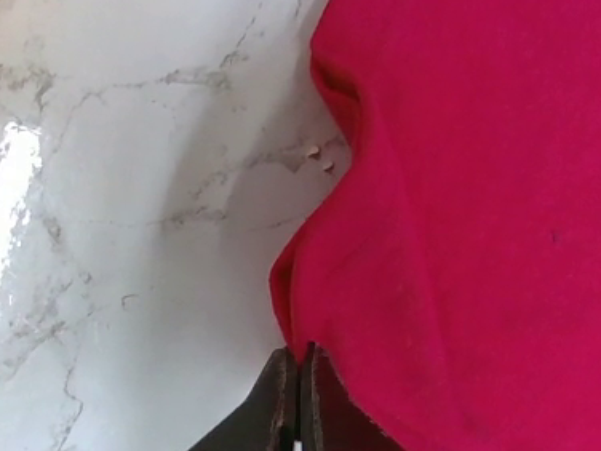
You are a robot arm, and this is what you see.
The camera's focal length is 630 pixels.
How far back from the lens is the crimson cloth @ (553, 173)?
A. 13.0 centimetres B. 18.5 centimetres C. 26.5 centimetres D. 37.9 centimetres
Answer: B.
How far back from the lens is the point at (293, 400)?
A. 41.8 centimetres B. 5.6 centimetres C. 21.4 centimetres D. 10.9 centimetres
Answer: D.
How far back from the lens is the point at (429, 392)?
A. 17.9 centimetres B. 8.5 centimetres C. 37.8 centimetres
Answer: A.
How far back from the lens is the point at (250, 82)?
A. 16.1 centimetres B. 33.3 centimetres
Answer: A.
